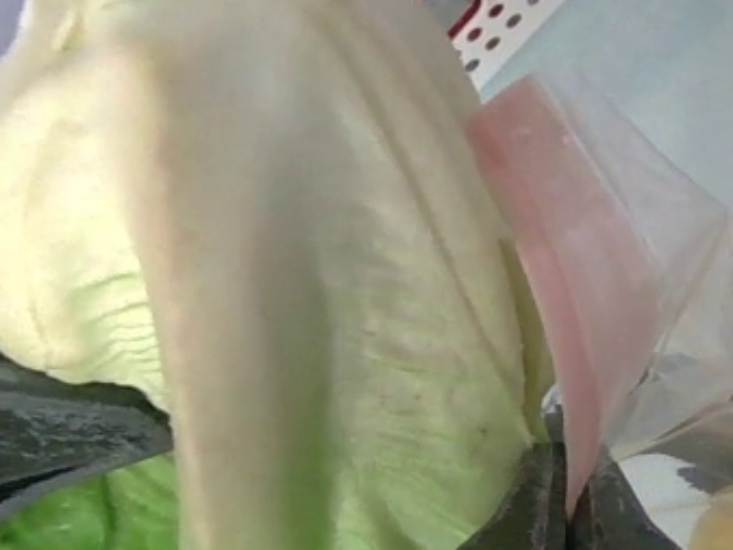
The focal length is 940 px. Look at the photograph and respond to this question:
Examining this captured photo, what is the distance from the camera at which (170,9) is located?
4.83 inches

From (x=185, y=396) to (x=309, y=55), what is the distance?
1.75 inches

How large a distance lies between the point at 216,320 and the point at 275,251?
0.43 inches

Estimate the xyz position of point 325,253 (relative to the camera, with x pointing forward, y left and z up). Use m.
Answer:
(0.123, 0.005, 0.003)

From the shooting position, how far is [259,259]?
0.119 meters

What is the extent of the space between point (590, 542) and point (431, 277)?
0.044m

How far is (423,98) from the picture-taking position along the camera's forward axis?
130 mm

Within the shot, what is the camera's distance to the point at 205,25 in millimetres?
121

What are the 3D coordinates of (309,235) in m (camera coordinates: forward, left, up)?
(0.122, 0.006, 0.005)

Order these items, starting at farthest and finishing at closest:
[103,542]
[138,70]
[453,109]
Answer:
1. [103,542]
2. [453,109]
3. [138,70]

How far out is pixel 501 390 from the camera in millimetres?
130

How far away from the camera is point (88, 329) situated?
0.137 m

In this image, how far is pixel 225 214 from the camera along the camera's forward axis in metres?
0.117

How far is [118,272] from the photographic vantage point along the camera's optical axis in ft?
0.422

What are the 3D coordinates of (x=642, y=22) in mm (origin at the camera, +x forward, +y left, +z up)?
(426, -127, 117)

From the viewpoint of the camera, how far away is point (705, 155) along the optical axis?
39.8cm

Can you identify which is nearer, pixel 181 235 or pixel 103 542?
pixel 181 235

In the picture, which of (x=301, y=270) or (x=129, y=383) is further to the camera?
(x=129, y=383)

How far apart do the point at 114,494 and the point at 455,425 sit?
0.225 ft

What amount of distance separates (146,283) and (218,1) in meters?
0.035

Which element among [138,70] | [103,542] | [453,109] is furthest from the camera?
[103,542]

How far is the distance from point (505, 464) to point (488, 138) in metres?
0.047
